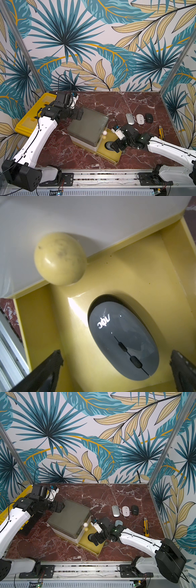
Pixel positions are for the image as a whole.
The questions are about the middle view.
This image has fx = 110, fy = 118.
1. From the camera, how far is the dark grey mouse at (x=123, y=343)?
4.9 inches.
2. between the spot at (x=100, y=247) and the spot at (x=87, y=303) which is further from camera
The spot at (x=87, y=303).
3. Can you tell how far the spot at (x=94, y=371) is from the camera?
6.7 inches.
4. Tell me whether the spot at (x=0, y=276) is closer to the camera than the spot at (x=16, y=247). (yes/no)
No.
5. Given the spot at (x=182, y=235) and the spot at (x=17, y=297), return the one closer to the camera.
The spot at (x=182, y=235).
